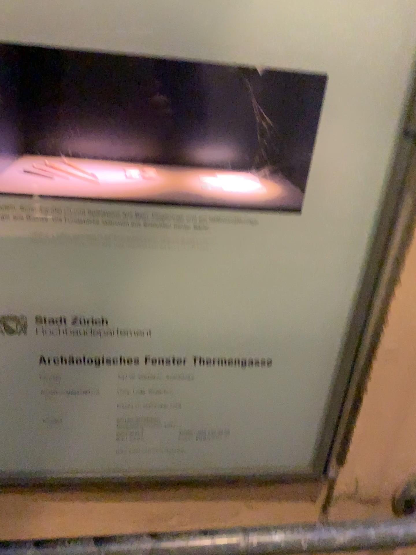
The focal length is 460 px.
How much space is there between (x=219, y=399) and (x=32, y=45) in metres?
0.49

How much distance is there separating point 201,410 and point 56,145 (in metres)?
0.45

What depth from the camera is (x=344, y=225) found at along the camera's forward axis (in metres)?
0.57

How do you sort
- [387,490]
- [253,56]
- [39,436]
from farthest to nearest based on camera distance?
[387,490], [39,436], [253,56]

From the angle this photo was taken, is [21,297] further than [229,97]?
No

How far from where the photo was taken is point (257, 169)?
29.4 inches

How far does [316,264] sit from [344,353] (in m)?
0.14

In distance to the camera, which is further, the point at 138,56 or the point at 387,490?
the point at 387,490

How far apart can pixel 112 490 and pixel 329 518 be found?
379 millimetres

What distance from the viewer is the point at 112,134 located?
71 centimetres

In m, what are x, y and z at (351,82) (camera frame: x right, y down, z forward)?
(0.16, -0.21, 0.50)

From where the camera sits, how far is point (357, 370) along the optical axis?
0.67 m

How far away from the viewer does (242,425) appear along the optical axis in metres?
0.69

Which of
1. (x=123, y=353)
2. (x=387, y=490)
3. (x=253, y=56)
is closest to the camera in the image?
(x=253, y=56)

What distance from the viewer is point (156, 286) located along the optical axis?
1.88 feet

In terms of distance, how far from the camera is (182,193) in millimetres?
602

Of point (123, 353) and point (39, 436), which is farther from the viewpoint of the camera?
point (39, 436)

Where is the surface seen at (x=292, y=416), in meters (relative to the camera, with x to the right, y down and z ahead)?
(0.13, 0.22, 0.69)

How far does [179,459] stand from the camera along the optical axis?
70 cm

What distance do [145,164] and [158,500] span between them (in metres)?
0.54

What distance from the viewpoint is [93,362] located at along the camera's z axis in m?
0.62

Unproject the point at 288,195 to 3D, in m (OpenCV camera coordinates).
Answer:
(0.11, -0.10, 0.63)

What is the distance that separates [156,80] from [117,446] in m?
0.55
